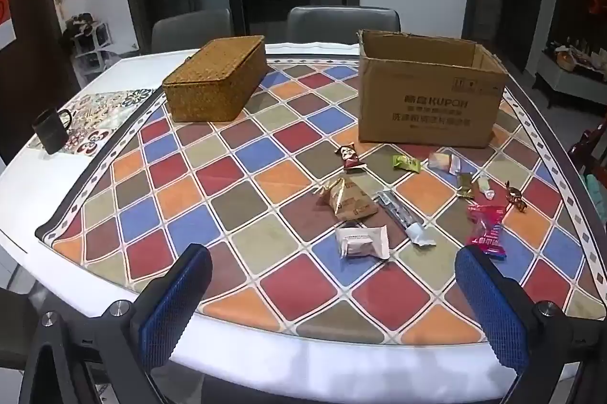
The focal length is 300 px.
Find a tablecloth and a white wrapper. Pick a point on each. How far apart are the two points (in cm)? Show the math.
Tablecloth: pixel (284, 181), depth ≈ 43.1 cm
White wrapper: pixel (363, 241), depth ≈ 31.9 cm
Difference across the image ≈ 12.1 cm
Depth difference = 43.1 - 31.9 = 11.2 cm
Total distance = √(difference across the image² + depth difference²) = √(12.1² + 11.2²) = 16.5 cm
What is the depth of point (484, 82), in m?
0.391
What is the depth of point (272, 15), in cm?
329.2
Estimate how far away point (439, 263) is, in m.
0.326
